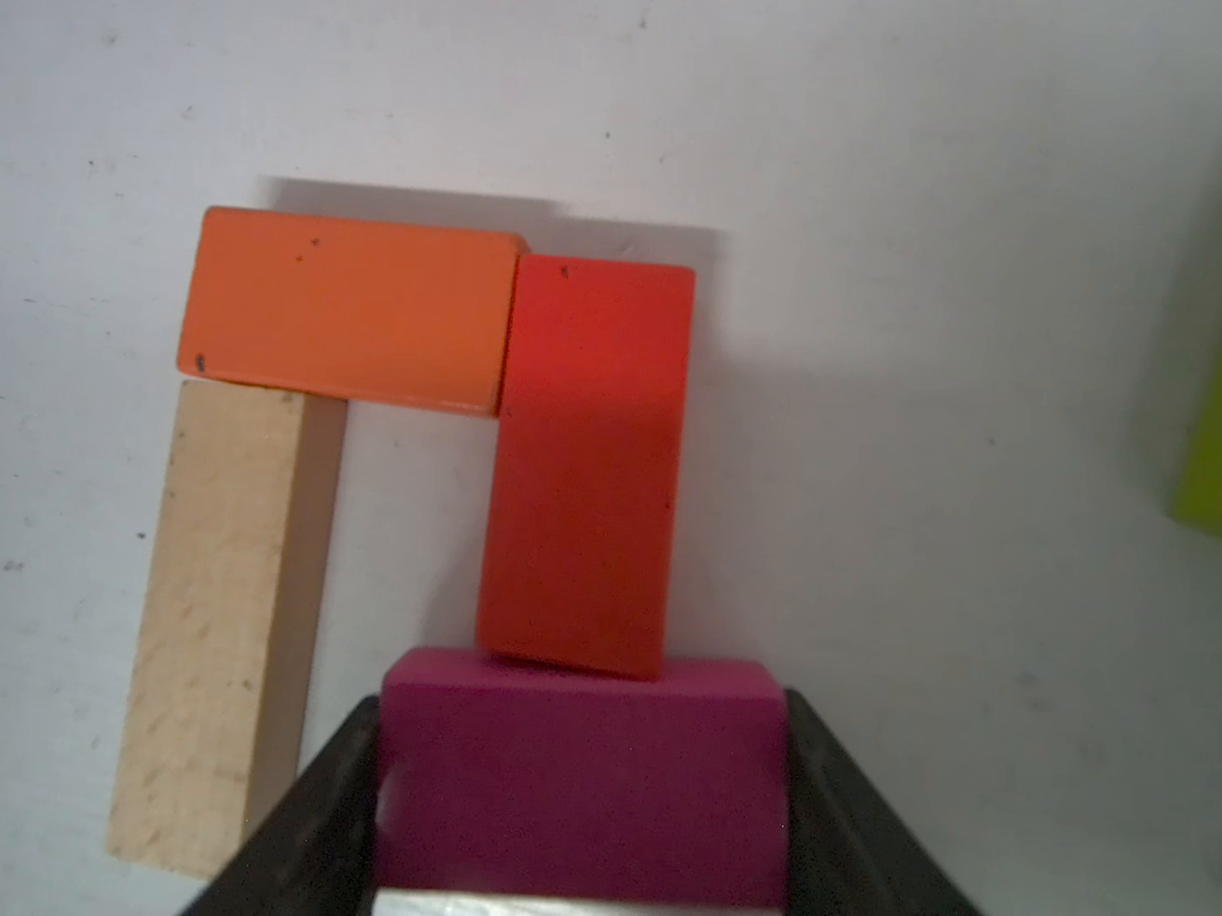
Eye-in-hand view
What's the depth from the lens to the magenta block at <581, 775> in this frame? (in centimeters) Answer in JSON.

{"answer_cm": 8.1}

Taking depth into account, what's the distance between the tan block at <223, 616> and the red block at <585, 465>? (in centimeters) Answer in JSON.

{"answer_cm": 6.7}

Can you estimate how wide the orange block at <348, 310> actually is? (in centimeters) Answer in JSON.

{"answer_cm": 2.9}

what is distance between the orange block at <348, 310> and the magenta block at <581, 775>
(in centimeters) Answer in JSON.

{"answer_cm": 7.7}

